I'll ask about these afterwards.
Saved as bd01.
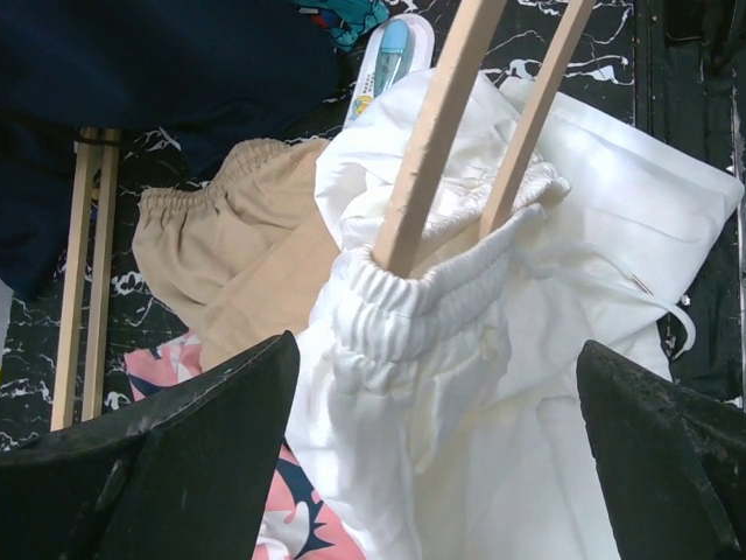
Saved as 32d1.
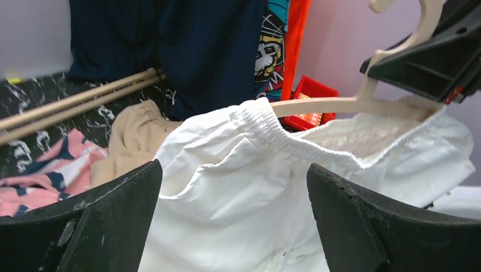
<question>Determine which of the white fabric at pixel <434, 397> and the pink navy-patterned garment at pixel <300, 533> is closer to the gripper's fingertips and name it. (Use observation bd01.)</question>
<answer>white fabric</answer>
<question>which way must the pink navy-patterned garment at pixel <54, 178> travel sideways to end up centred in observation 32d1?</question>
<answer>right</answer>
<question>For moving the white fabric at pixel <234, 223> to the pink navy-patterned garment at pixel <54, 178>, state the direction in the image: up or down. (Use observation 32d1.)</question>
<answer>up</answer>
